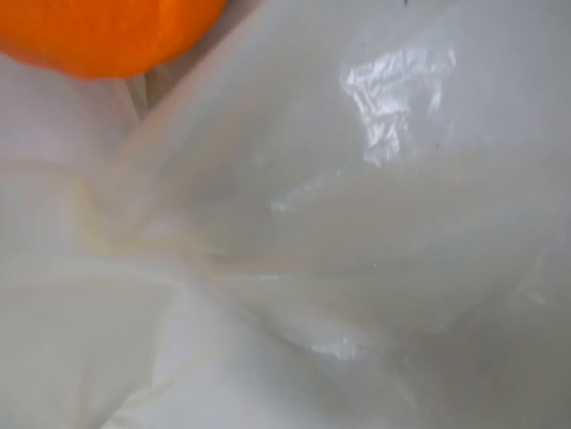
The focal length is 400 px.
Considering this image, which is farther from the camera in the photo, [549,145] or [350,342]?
[350,342]

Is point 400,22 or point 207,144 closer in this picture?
point 400,22

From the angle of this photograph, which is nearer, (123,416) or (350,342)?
(350,342)

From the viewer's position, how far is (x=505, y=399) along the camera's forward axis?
12.1 centimetres

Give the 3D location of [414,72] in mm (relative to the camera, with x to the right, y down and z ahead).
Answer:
(37, -38, 112)

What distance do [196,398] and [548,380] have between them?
124mm

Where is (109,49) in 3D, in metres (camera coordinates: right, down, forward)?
(-0.038, -0.034, 0.095)

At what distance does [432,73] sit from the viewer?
0.111 m

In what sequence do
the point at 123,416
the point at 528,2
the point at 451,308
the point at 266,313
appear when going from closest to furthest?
1. the point at 528,2
2. the point at 451,308
3. the point at 266,313
4. the point at 123,416

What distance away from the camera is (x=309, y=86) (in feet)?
0.403

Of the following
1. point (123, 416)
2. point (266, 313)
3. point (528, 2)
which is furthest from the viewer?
point (123, 416)

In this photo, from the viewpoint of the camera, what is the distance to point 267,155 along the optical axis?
132 mm

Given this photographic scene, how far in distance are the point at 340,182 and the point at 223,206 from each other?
1.62 inches

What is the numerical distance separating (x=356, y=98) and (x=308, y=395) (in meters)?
0.097

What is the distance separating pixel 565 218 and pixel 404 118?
2.10 inches

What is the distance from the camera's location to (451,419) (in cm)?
12.7

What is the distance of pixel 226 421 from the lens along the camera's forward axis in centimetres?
15.6

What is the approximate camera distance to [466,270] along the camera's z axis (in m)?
0.118

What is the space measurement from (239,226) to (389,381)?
0.071 m

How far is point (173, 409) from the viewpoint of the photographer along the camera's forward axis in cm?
16.2

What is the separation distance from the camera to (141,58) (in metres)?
0.098

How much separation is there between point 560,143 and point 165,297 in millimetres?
138

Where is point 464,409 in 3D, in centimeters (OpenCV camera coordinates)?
(6.0, 6.1, 12.6)
